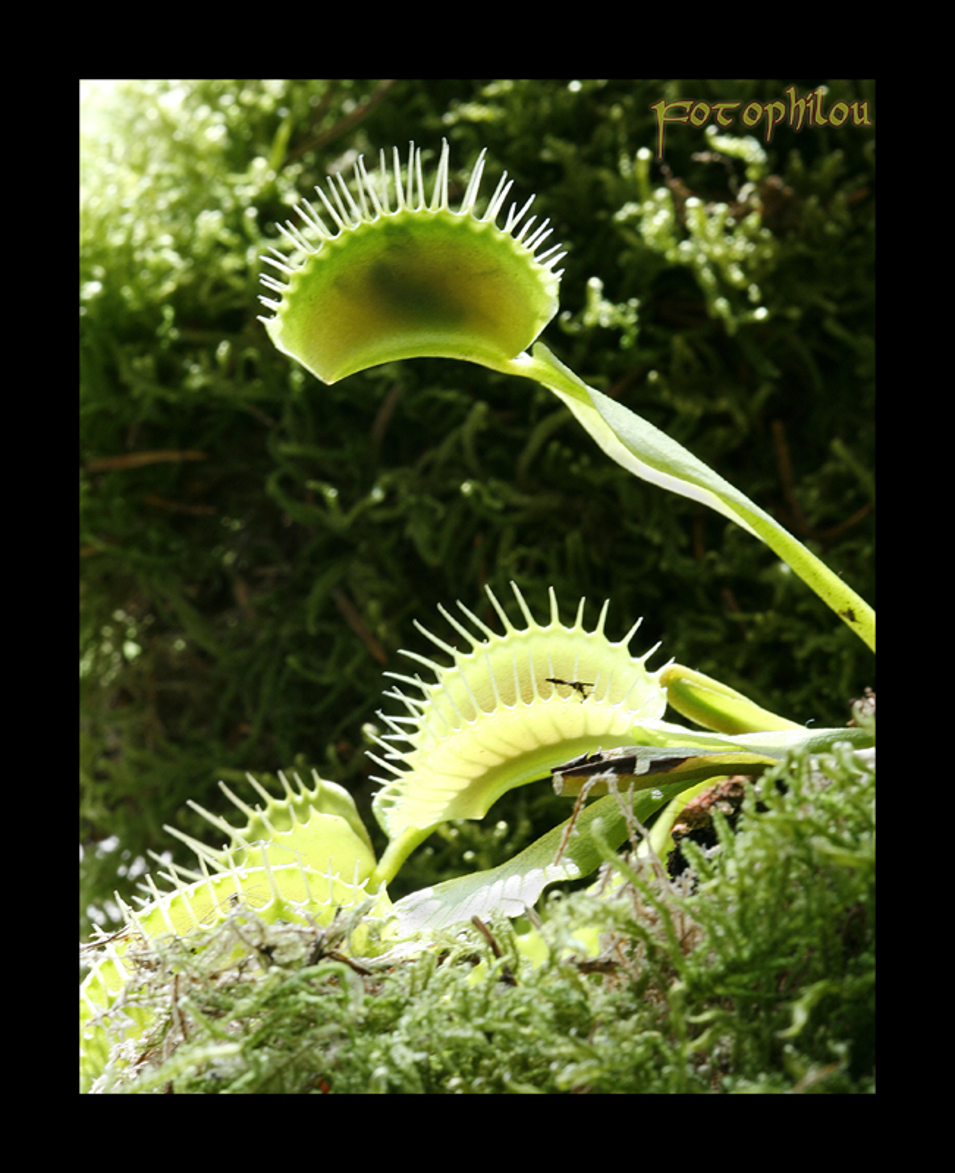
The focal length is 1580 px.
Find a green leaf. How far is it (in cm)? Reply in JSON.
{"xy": [531, 865], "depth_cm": 13.0}
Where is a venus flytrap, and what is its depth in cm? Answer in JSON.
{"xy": [492, 679], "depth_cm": 13.5}
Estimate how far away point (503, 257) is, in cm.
13.1
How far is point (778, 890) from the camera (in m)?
0.110
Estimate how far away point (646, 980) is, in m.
0.113
